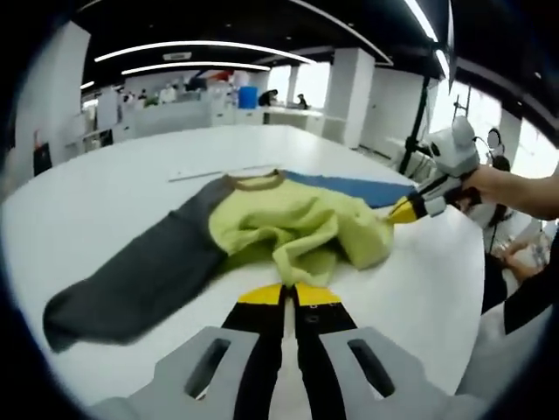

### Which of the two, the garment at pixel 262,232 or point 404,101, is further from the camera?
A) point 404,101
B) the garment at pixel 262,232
A

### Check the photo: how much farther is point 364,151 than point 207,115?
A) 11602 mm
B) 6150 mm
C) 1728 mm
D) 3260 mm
D

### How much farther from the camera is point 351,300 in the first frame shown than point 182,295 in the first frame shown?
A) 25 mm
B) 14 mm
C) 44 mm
A

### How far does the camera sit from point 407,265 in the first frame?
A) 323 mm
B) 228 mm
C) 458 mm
B

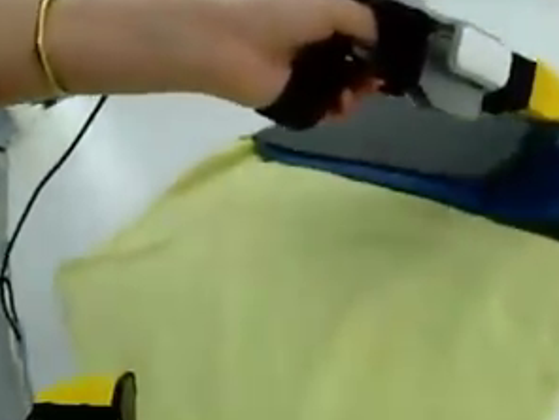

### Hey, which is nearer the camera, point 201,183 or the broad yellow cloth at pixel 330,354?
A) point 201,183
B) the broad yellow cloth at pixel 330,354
B

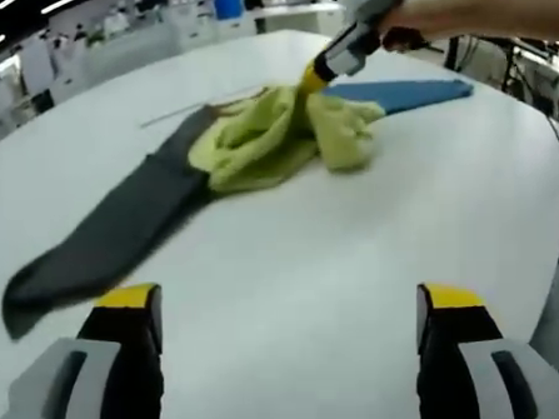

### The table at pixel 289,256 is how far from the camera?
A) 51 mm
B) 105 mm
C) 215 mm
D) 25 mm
C

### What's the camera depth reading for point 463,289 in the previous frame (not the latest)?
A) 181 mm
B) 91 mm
A

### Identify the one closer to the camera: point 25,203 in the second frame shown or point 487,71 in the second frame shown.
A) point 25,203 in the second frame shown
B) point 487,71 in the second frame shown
B

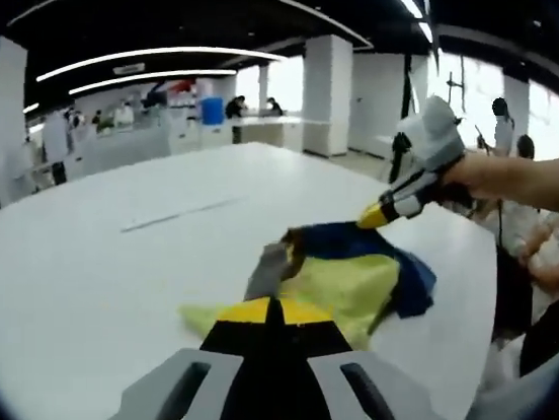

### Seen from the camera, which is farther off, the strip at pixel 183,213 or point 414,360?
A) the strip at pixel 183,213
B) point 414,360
A

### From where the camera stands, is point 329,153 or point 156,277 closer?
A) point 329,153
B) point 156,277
B

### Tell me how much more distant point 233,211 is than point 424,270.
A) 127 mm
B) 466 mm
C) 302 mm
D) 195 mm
D

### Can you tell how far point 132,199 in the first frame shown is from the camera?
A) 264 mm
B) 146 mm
A

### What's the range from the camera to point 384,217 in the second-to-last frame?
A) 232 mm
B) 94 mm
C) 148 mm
A

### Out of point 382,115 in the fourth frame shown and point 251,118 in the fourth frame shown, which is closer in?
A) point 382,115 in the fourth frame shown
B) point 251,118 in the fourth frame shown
B

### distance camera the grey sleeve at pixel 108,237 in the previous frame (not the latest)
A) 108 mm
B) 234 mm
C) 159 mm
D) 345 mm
B

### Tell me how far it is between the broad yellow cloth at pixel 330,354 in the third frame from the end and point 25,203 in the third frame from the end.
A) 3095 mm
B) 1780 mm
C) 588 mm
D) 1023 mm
C

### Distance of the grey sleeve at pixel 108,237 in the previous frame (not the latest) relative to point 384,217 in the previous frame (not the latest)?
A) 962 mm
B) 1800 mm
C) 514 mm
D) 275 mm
D

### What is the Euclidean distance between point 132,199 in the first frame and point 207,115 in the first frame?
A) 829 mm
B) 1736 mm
A

